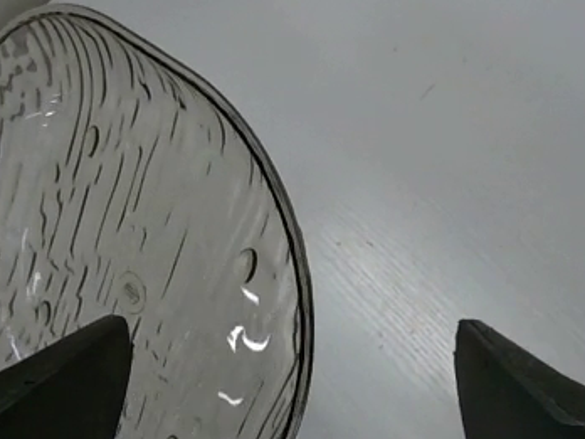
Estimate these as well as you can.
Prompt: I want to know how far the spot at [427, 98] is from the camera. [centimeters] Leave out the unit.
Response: 45.7

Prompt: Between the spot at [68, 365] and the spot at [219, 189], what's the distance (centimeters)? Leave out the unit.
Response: 5.8

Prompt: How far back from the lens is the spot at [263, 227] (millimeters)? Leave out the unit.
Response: 148

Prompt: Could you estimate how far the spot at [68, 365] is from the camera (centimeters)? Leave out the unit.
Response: 11.1

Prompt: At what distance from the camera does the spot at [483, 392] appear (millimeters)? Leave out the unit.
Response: 118

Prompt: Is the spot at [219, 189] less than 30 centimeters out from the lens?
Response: yep

